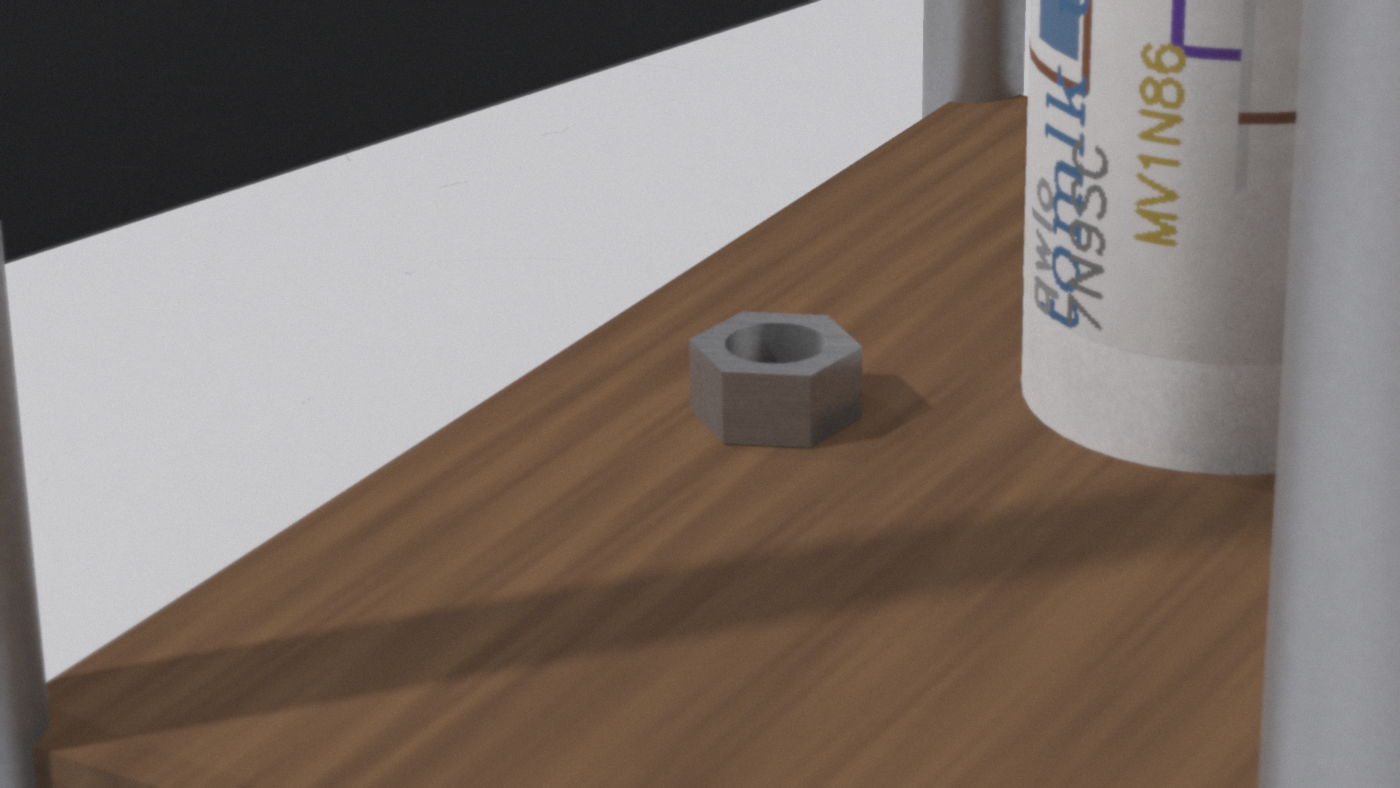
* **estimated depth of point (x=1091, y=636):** 16 inches
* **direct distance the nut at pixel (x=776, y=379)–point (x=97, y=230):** 97 inches
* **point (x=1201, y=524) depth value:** 17 inches
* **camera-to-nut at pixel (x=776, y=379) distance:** 18 inches
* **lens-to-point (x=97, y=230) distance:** 113 inches
